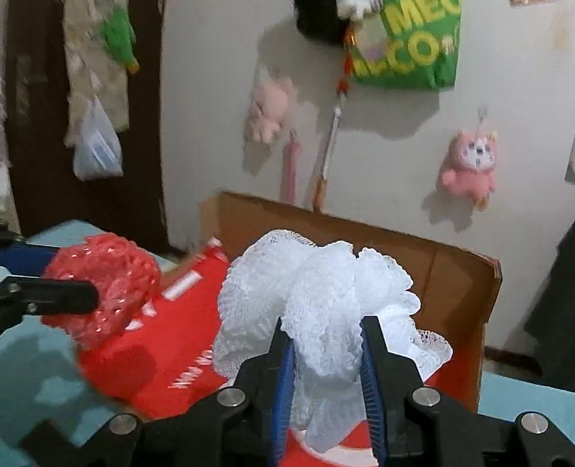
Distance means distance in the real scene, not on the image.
As the crow flies, point column 45, row 255 to point column 371, row 218 is 123.4 cm.
Of the pair point column 535, row 185 and point column 315, row 285, the one farther out is point column 535, row 185.
From where the picture was taken, point column 155, row 35 is about 142.0 cm away.
In this image, the depth of point column 45, row 255 is roughly 17.4 cm.
The camera sees point column 524, row 360 at a depth of 119.3 cm.
Point column 112, row 29 has a depth from the camera of 113.5 cm.
